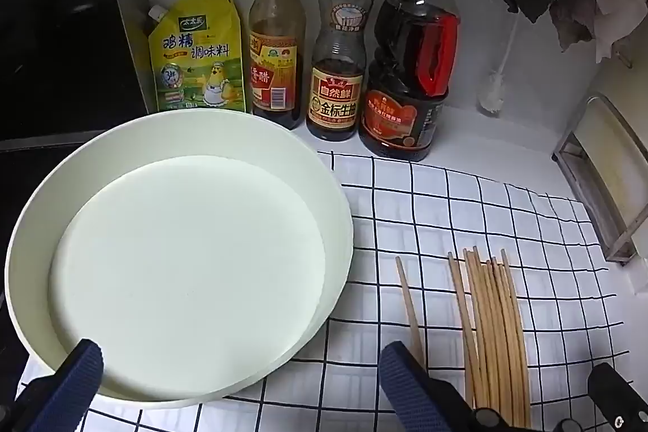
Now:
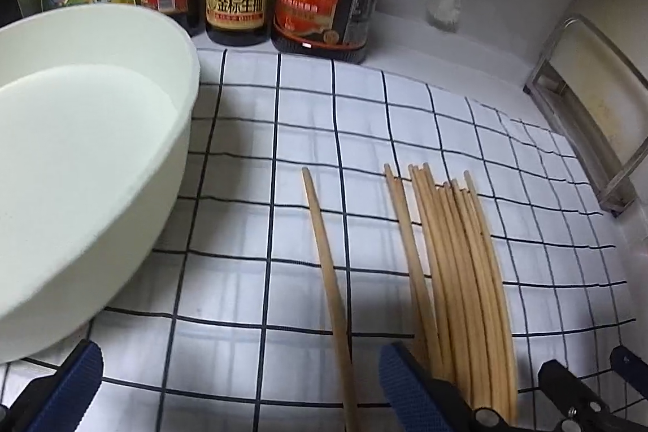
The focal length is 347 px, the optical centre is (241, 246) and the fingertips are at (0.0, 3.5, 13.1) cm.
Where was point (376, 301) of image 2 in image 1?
[442, 348]
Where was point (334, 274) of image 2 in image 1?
[418, 331]
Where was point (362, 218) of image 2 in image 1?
[434, 292]
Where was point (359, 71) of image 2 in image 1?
[429, 170]
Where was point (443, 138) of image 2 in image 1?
[487, 223]
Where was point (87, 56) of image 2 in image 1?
[222, 152]
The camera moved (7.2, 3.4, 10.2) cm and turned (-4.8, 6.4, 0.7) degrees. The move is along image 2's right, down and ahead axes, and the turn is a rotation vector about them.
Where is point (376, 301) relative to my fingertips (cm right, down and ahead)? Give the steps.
Match in image 1: (442, 348)
Lens distortion: too large to triangulate
Depth by eye ≈ 18.4 cm
Right of the camera ≈ 7.6 cm
Down from the camera ≈ 3.1 cm
From the fingertips = (right, down, depth) − fingertips = (7.6, 3.1, 18.4) − (0.0, 3.5, 13.1) = (7.6, -0.4, 5.3) cm
Between the fingers? no
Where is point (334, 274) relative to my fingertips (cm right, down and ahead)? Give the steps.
Match in image 1: (418, 331)
Lens distortion: too large to triangulate
Depth by eye ≈ 18.9 cm
Right of the camera = (x − centre x) × depth ÷ focal length = (334 − 241) × 18.9 ÷ 347 = 5.1 cm
Down from the camera = (y − centre y) × depth ÷ focal length = (274 − 246) × 18.9 ÷ 347 = 1.5 cm
From the fingertips = (right, down, depth) − fingertips = (5.1, 1.5, 18.9) − (0.0, 3.5, 13.1) = (5.1, -2.0, 5.8) cm
Between the fingers? no
